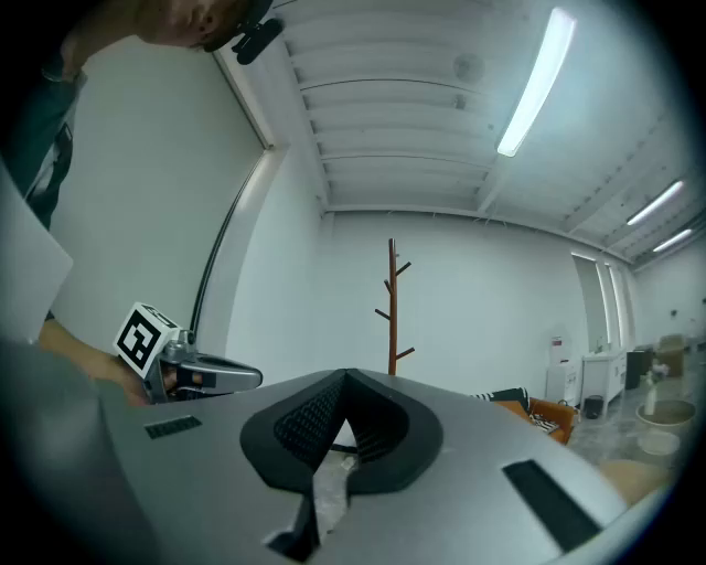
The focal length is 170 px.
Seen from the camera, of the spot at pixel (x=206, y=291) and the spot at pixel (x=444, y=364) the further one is the spot at pixel (x=444, y=364).
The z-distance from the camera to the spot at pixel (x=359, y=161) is 1.44 m.
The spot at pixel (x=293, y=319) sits 1.30 m from the camera.
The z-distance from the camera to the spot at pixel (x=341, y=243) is 1.88 m.
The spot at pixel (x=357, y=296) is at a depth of 1.69 m.
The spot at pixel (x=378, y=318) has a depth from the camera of 1.60 m.
